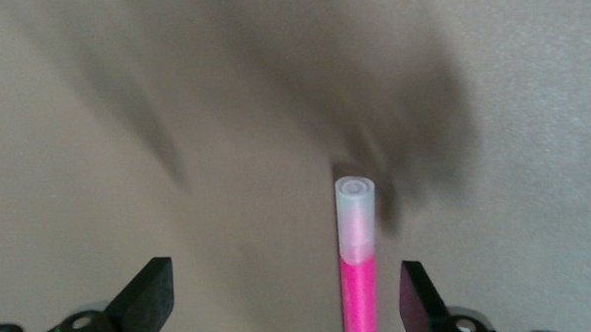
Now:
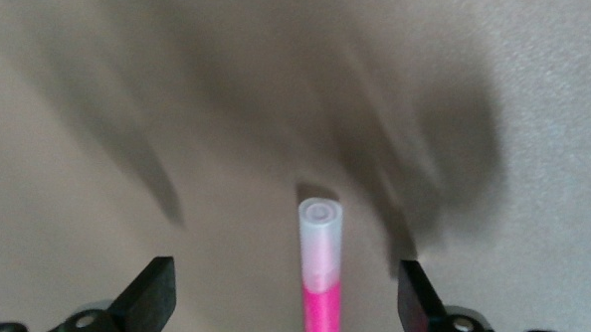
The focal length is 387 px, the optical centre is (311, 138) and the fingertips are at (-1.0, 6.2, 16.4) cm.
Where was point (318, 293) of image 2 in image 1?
[355, 264]
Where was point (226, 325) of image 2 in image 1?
[267, 310]
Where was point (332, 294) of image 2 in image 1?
[368, 266]
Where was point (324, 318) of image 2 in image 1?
[361, 291]
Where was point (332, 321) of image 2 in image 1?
[369, 294]
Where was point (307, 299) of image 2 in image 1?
[345, 271]
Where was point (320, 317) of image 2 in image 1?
[358, 290]
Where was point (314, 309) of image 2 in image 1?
[352, 281]
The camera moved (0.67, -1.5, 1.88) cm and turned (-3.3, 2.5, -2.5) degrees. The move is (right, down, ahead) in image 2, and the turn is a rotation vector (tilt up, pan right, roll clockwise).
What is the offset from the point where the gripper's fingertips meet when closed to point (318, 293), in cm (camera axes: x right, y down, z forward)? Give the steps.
Match in image 1: (355, 264)
Lens distortion: small
With the camera's turn undone = (355, 264) rotated by (3.3, -2.5, 2.5) degrees = (332, 241)
Disparity in y = 241 - 293 = -52 px
Pixels from centre = 241 - 138 = 103 px
Depth = (focal length × move down - pixels from centre × move ahead) / disparity = (387 × (-1.5) - 103 × 1.88) / (-52) = (-580.5 - 193.64) / (-52) = -774.14 / (-52) = 14.9 cm
Right of the camera = (x - centre x) × depth / focal length = (318 - 311) × 14.9 / 387 = 0.3 cm
Down from the camera = (y - centre y) × depth / focal length = (293 - 138) × 14.9 / 387 = 6.0 cm
From the fingertips = (right, down, depth) - fingertips = (0.3, 6.0, 14.9) - (-1.0, 6.2, 16.4) = (1.3, -0.2, -1.5) cm
Between the fingers? yes
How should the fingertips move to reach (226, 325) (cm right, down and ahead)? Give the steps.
Match in image 1: (267, 310)
Lens distortion: small
With the camera's turn undone = (267, 310) rotated by (3.3, -2.5, 2.5) degrees = (244, 283)
Disparity in y = 283 - 325 = -42 px
Pixels from centre = 283 - 138 = 145 px
Depth = (focal length × move down - pixels from centre × move ahead) / disparity = (387 × (-1.5) - 145 × 1.88) / (-42) = (-580.5 - 272.6) / (-42) = -853.1 / (-42) = 20.3 cm
Right of the camera = (x - centre x) × depth / focal length = (226 - 311) × 20.3 / 387 = -4.5 cm
Down from the camera = (y - centre y) × depth / focal length = (325 - 138) × 20.3 / 387 = 9.8 cm
From the fingertips = (right, down, depth) - fingertips = (-4.5, 9.8, 20.3) - (-1.0, 6.2, 16.4) = (-3.5, 3.6, 3.9) cm
Between the fingers? no
